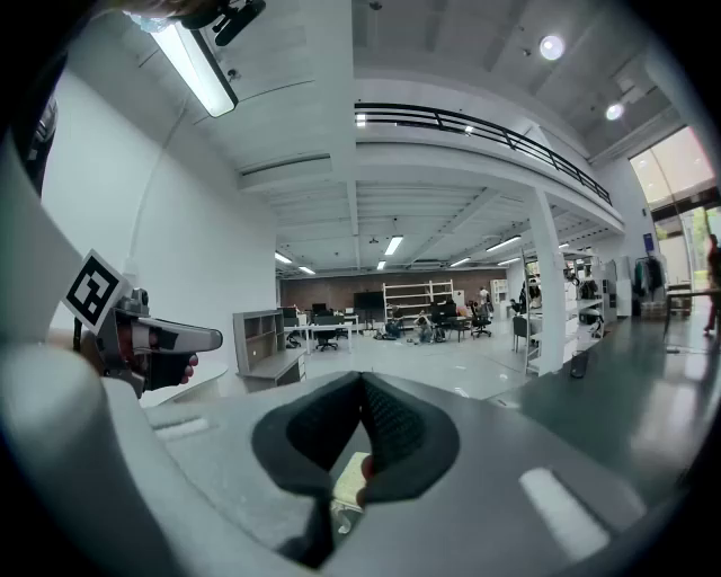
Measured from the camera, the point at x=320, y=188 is 2.20 m away.
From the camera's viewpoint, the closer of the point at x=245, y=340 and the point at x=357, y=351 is the point at x=245, y=340.
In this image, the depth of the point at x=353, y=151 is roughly 1.30 m.
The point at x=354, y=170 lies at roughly 1.56 m from the camera.
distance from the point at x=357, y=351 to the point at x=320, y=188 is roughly 4.06 m
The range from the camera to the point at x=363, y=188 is 2.30 m.
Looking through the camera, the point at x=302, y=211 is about 2.72 m away.
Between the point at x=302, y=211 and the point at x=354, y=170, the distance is 1.51 m.
